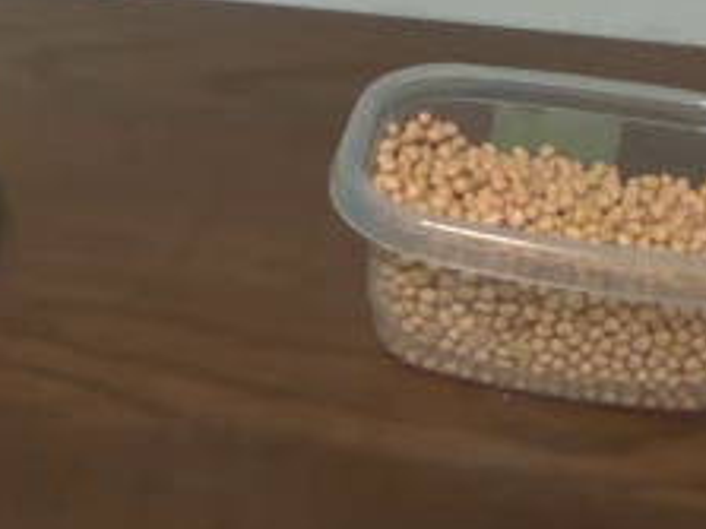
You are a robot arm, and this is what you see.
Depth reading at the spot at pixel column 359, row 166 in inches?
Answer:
12.8 inches.
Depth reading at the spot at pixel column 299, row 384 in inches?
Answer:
13.5 inches.
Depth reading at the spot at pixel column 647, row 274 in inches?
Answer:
11.7 inches.
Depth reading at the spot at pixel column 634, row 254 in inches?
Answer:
11.7 inches.
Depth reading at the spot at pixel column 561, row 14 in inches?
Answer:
23.7 inches.
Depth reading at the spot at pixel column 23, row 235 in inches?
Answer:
15.9 inches.
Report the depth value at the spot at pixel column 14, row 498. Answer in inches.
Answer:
11.9 inches.
